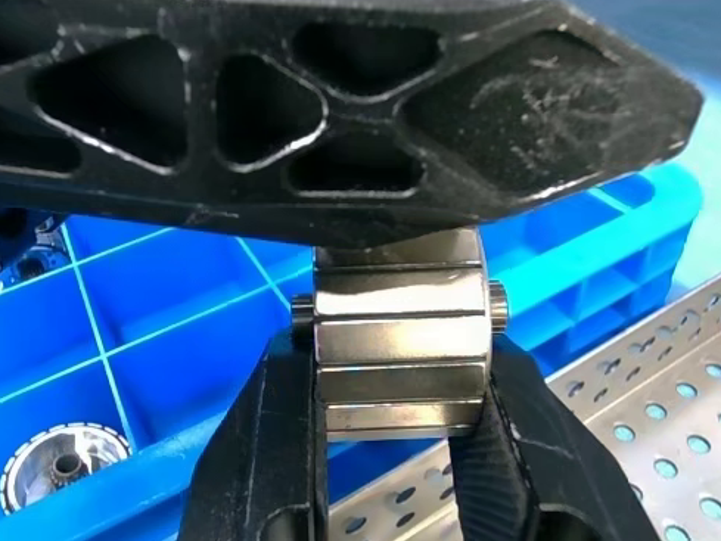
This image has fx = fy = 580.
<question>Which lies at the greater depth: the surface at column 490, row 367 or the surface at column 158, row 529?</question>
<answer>The surface at column 158, row 529.</answer>
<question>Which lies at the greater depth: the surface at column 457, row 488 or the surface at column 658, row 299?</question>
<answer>The surface at column 658, row 299.</answer>
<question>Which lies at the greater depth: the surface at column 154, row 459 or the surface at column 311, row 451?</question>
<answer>The surface at column 154, row 459.</answer>
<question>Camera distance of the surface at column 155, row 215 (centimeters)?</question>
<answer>~6.1 centimeters.</answer>
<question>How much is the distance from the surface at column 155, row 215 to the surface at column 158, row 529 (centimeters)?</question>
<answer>~8.6 centimeters.</answer>
